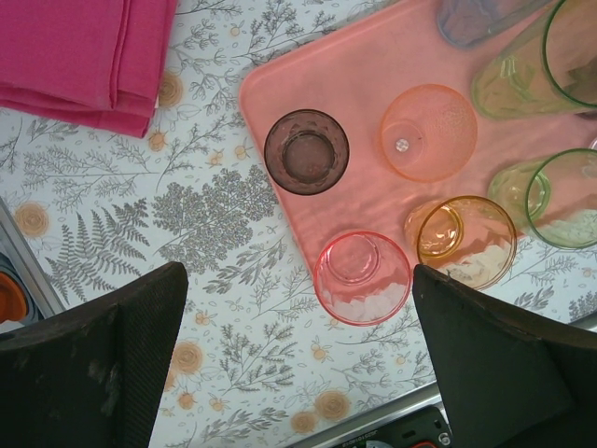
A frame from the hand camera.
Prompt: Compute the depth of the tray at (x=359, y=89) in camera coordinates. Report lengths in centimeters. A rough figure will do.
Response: Approx. 38 cm

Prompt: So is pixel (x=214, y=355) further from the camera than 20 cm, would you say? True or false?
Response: True

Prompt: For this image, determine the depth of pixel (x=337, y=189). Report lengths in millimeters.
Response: Approx. 394 mm

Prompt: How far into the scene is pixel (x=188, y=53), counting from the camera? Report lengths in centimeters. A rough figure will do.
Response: Approx. 39 cm

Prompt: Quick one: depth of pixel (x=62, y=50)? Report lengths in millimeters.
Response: Approx. 352 mm

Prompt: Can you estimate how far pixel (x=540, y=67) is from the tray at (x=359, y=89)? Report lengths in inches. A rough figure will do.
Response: Approx. 7 in

